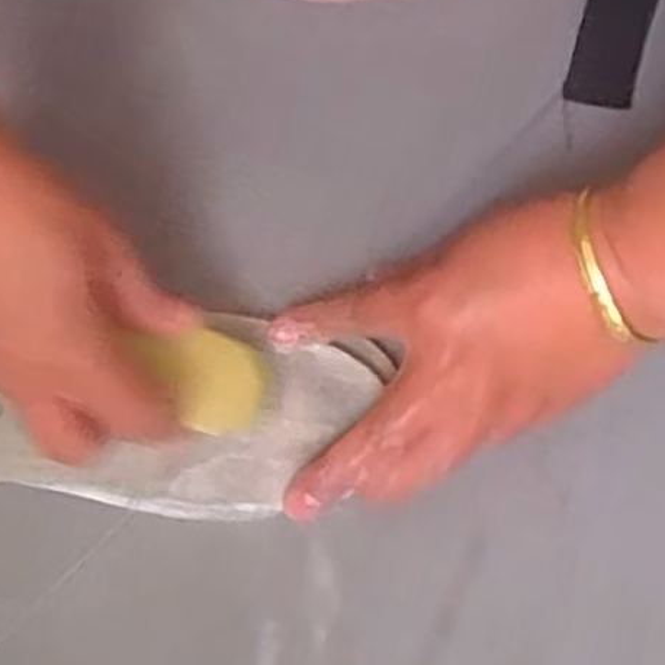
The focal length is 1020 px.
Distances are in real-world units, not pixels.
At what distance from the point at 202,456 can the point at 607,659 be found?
0.172 meters

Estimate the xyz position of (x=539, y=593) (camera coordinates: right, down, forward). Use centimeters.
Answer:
(7.9, 10.0, 40.0)

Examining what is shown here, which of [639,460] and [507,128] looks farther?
[507,128]

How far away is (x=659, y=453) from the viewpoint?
16.33 inches

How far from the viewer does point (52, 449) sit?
0.366 meters

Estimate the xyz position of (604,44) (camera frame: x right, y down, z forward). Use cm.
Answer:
(12.6, -13.5, 48.5)

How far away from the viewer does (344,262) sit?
451 millimetres

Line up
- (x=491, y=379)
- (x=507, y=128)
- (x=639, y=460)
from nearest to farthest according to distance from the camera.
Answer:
1. (x=491, y=379)
2. (x=639, y=460)
3. (x=507, y=128)

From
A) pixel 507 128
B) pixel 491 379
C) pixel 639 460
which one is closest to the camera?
pixel 491 379

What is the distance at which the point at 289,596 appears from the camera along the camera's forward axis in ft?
1.290

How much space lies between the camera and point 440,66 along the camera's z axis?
0.495m

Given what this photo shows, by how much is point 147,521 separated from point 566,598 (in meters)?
0.165

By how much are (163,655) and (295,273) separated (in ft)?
0.548

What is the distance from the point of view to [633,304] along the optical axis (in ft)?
1.149

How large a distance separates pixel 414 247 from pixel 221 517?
0.488 ft

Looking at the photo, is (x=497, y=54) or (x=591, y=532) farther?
(x=497, y=54)

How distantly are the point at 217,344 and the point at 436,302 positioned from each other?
0.283 ft

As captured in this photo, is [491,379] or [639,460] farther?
[639,460]

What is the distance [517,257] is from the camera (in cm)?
36.3

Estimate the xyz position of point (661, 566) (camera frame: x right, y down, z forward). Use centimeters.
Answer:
(12.6, 9.0, 40.4)

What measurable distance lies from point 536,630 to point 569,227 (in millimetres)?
154

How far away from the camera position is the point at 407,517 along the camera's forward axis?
1.329 ft

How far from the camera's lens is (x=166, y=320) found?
1.246 feet
